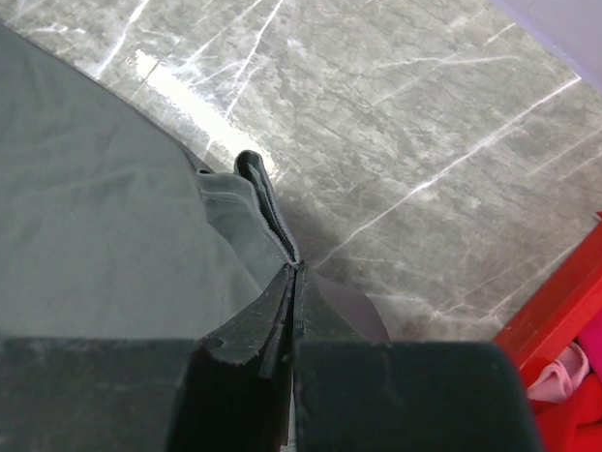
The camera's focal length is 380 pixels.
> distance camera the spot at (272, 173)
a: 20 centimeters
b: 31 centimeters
b: 31 centimeters
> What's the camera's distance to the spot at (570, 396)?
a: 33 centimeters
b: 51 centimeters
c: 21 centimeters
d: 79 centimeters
c: 21 centimeters
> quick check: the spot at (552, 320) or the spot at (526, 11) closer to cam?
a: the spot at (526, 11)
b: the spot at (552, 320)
b: the spot at (552, 320)
